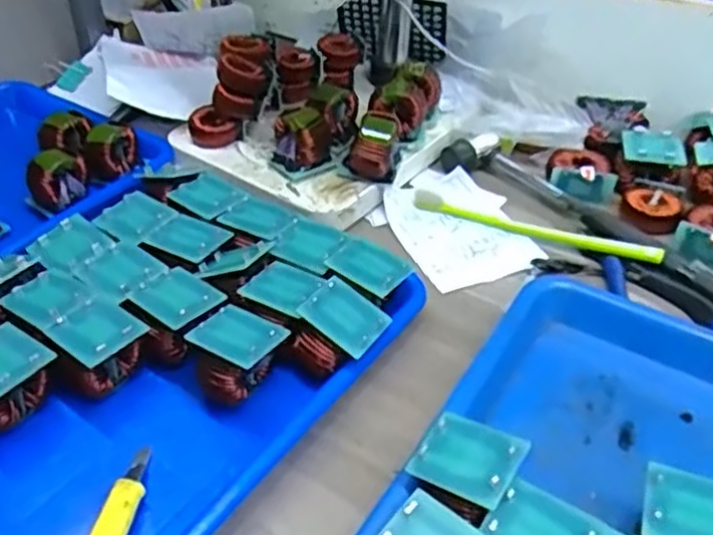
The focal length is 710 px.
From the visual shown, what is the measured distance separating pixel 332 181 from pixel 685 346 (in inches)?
11.18

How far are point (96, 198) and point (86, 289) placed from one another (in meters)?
0.132

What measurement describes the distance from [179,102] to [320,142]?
6.32 inches

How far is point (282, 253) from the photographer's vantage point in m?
0.487

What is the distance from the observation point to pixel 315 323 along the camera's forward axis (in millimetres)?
431

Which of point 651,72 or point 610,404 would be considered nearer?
point 610,404

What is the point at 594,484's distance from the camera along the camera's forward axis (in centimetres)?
41.4

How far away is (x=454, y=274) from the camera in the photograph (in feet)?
1.817

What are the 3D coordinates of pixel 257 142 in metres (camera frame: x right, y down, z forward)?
(-0.092, -0.116, 0.645)

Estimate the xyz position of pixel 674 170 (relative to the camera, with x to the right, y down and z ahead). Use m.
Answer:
(0.265, -0.082, 0.629)

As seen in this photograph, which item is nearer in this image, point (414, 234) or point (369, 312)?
point (369, 312)

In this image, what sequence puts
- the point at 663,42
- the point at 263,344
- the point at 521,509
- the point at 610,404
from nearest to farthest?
the point at 521,509 < the point at 263,344 < the point at 610,404 < the point at 663,42

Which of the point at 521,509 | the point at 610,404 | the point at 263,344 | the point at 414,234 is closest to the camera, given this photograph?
the point at 521,509

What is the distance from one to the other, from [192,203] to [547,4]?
1.260 feet

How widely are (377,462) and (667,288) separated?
26.2 cm

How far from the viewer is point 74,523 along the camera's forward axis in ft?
1.234

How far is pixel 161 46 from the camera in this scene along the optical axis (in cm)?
75.7

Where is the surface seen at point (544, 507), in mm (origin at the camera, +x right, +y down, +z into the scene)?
(87, 113, 348)

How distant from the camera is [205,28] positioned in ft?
2.484

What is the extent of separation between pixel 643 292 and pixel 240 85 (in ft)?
1.231

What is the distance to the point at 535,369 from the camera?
1.558 ft

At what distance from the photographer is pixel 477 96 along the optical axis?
70.2 cm
